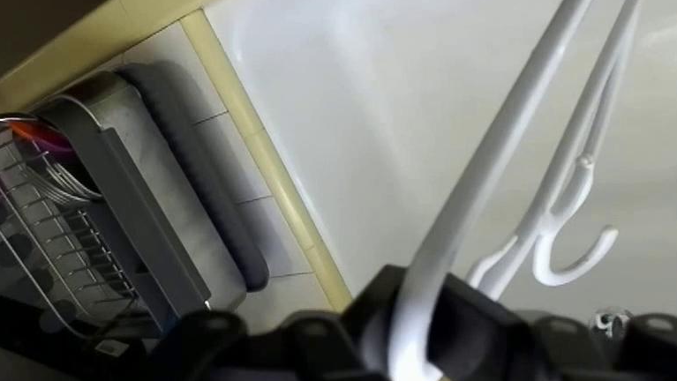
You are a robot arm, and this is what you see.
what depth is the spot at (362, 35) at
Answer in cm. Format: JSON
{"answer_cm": 80.0}

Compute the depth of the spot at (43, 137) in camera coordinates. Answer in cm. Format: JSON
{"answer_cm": 62.4}

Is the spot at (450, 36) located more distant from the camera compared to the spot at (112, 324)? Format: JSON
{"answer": false}

